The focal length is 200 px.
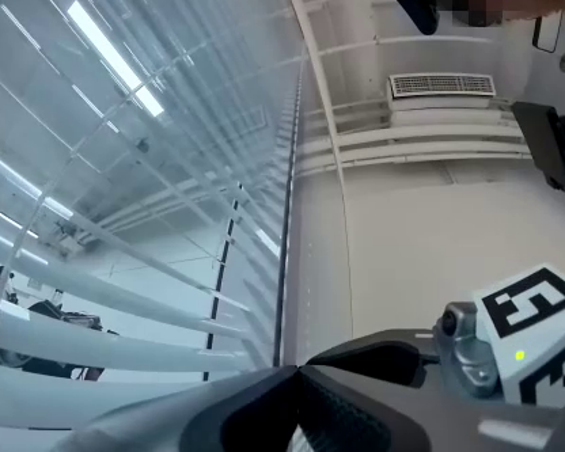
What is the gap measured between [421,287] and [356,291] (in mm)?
501

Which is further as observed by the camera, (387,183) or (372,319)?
(387,183)

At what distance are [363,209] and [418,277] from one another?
30.80 inches

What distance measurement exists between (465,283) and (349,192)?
1312 mm

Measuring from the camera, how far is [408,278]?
4.462ft

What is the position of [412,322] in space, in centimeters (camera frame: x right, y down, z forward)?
(91.4, 65.4, 117.8)

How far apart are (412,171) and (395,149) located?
0.47m

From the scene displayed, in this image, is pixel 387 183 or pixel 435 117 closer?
pixel 435 117

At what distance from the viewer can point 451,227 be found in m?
1.46

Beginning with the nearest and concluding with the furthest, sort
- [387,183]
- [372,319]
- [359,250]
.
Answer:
1. [372,319]
2. [359,250]
3. [387,183]

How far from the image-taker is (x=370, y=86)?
1804 mm

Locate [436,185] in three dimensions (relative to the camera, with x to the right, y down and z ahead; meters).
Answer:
(1.499, -0.446, 1.733)

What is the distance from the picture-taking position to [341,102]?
79.43 inches

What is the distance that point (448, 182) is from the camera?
1.70 m

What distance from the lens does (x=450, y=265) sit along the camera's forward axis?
1.30 metres

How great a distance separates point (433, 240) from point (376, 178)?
0.86 meters

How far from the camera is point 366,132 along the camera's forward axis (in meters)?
1.57

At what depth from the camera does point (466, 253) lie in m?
1.30

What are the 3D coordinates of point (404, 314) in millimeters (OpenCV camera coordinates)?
(868, 608, 1228)

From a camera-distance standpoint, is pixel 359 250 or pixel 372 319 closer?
pixel 372 319

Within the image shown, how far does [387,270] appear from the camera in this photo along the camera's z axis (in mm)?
1444

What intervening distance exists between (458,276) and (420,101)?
142.8 centimetres

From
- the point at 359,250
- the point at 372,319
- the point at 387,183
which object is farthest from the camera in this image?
the point at 387,183
